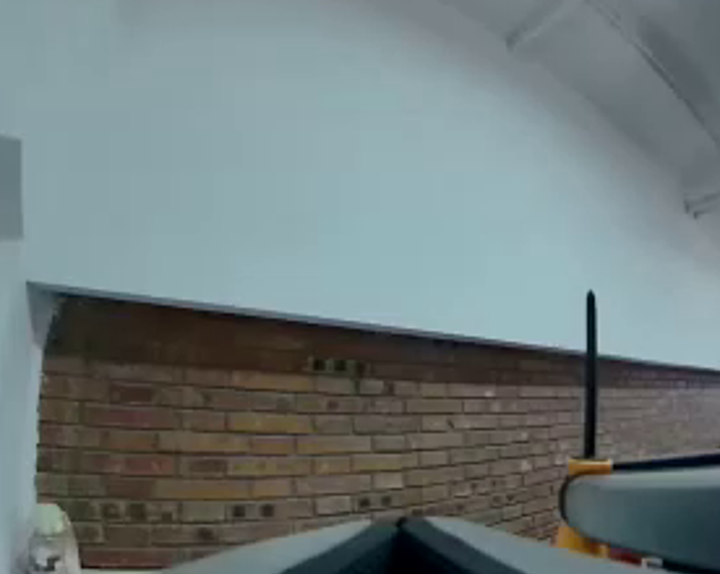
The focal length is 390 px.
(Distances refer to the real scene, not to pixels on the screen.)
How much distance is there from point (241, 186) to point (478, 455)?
3.867 feet

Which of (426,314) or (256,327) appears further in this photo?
(426,314)

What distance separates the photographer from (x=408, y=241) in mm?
1234

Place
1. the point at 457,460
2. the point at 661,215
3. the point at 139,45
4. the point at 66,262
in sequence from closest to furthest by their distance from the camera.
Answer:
the point at 66,262
the point at 139,45
the point at 457,460
the point at 661,215

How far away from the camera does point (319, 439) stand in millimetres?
1077

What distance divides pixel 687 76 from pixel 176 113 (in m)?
3.180

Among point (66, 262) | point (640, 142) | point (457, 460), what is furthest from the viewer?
point (640, 142)

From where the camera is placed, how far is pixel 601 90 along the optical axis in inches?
88.93

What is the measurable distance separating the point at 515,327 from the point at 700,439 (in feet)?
8.012

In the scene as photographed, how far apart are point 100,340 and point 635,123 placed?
11.208 feet

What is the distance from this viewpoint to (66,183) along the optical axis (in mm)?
837

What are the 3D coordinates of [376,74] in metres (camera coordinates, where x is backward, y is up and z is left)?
(-1.394, 0.792, -0.052)

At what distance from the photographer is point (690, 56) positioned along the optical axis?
6.471 ft

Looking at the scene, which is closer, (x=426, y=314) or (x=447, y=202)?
(x=426, y=314)

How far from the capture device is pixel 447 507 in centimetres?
118.3

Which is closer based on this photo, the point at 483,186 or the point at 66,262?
the point at 66,262

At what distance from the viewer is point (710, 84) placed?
2129 mm

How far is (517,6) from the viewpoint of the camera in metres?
1.824

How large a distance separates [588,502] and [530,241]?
5.144 ft

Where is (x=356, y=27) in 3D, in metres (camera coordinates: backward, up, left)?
(-1.421, 1.015, 0.030)

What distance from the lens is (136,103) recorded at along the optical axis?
96.3 centimetres

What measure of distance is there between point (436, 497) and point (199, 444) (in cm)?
77.4

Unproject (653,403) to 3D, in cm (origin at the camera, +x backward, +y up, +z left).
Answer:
(-197.0, -68.5, -180.6)
